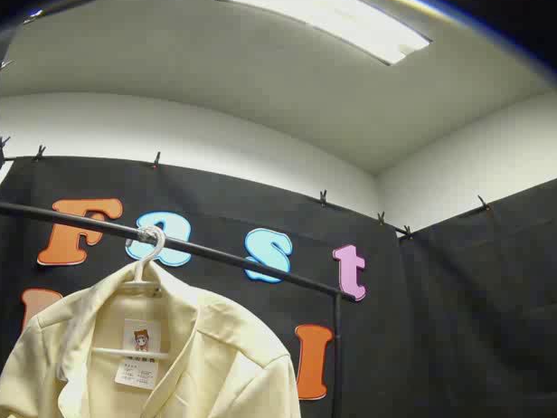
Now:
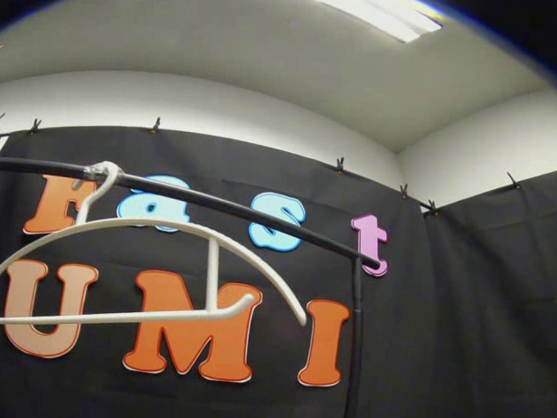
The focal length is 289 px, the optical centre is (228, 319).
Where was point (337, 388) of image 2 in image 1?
[324, 400]
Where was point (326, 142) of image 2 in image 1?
[310, 170]
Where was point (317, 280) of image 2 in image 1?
[304, 306]
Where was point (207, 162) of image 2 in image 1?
[205, 199]
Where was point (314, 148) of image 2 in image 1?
[299, 179]
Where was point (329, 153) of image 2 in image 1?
[313, 183]
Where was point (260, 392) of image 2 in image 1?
hidden
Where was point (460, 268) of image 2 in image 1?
[433, 288]
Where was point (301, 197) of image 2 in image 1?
[288, 232]
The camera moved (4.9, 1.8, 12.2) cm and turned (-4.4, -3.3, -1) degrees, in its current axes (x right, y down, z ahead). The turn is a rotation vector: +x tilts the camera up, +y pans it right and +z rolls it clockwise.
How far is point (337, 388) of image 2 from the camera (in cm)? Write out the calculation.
Match in image 1: (324, 400)
Lens distortion: too large to triangulate
Depth ≈ 90.5 cm
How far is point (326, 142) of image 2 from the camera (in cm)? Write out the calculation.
Match in image 1: (310, 170)
Lens distortion: too large to triangulate
Depth ≈ 167.3 cm
